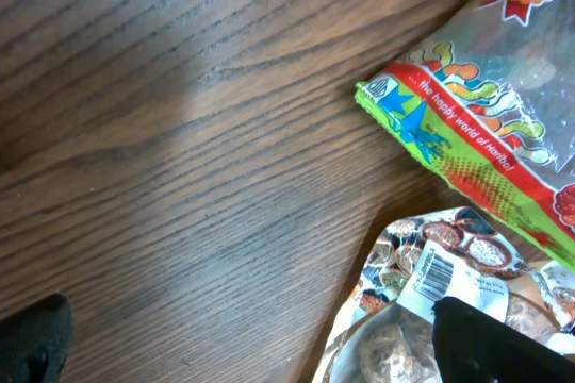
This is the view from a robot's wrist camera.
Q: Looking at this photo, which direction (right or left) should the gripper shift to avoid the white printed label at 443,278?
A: left
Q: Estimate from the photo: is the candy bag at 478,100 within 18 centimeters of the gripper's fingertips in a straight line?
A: yes
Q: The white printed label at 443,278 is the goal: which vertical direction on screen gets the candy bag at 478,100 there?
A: down
